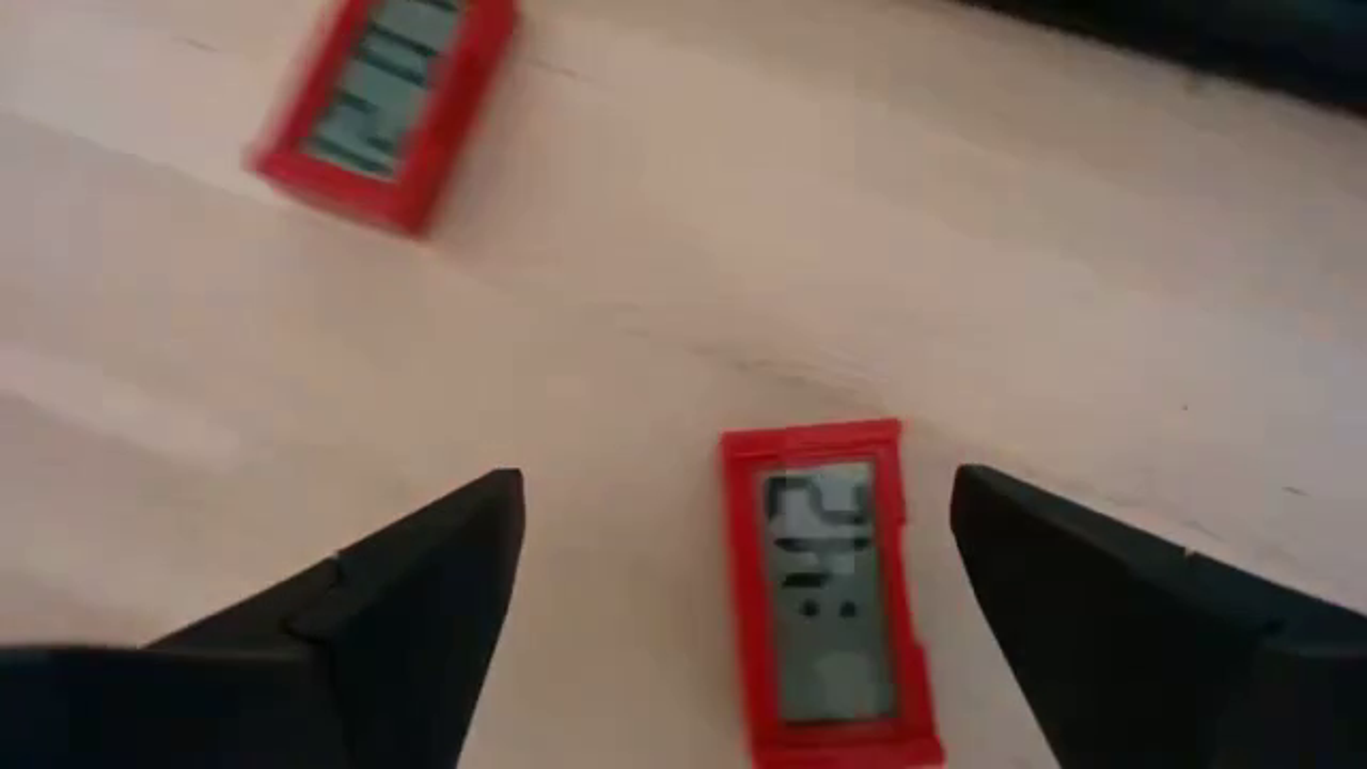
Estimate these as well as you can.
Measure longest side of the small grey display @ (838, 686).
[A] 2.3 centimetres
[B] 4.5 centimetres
B
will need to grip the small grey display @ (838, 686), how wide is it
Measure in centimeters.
2.0 centimetres
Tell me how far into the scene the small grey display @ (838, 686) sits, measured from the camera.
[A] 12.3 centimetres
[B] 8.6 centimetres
A
